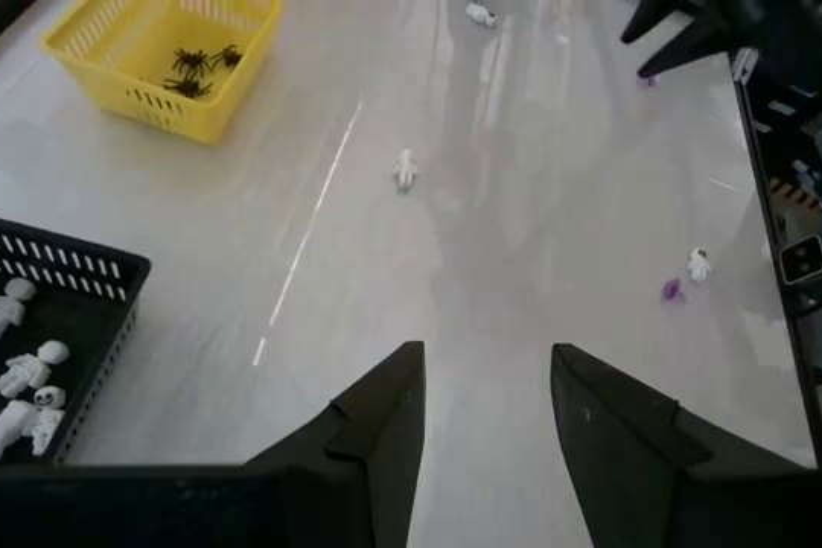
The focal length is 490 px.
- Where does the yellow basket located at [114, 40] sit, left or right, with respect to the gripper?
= left
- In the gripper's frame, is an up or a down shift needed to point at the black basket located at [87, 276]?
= down
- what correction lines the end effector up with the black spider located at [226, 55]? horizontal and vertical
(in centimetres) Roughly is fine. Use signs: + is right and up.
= [-20, 9]
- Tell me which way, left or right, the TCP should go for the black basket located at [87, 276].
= left
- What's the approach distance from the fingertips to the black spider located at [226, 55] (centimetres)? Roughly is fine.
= 36
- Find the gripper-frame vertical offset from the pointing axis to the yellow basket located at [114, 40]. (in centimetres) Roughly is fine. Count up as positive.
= 10
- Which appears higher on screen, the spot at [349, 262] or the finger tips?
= the spot at [349, 262]
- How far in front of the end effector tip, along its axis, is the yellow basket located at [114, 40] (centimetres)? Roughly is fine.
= 31
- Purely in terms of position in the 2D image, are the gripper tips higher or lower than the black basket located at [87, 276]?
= lower
